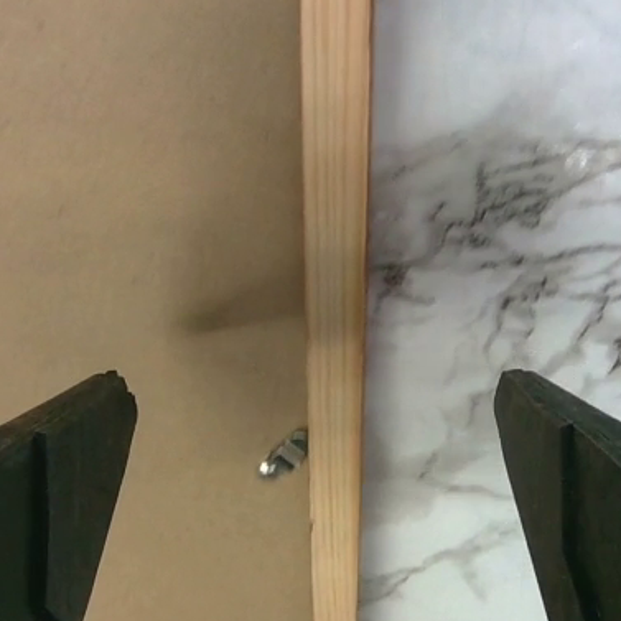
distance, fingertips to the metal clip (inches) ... 2
